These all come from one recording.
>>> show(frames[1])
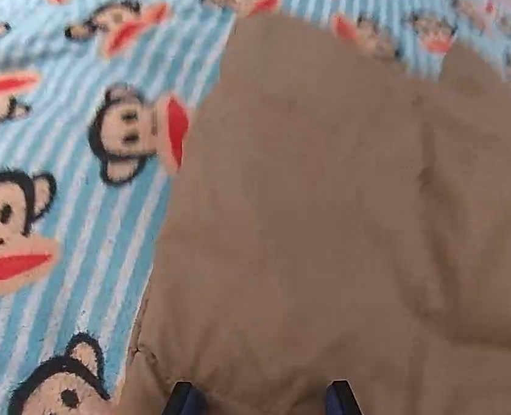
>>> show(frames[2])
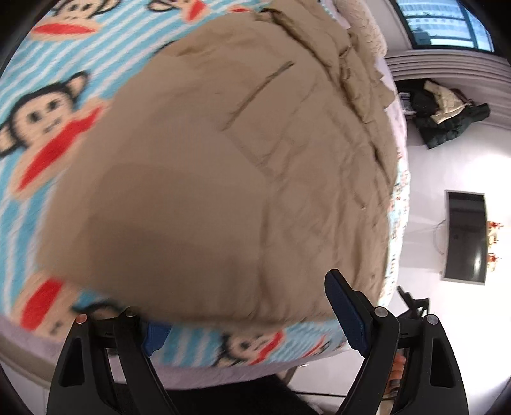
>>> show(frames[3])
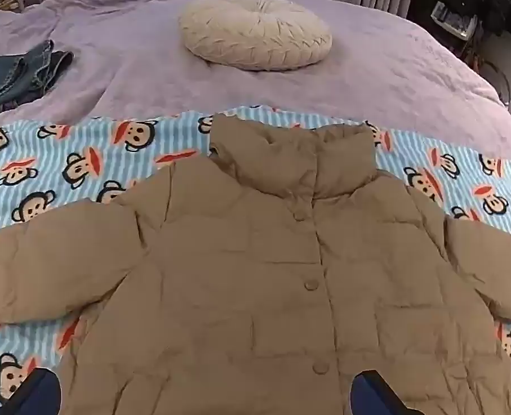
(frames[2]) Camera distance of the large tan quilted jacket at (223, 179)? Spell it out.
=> eleven centimetres
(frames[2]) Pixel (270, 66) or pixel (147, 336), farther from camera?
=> pixel (270, 66)
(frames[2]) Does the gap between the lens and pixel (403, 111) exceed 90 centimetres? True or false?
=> true
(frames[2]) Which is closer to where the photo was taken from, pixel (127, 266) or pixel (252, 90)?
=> pixel (127, 266)
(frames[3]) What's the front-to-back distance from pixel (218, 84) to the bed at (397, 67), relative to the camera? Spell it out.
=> seventeen centimetres
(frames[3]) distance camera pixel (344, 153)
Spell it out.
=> forty-eight centimetres
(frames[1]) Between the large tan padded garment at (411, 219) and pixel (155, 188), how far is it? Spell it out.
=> fifteen centimetres
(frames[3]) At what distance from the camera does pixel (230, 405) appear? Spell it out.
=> twenty-eight centimetres
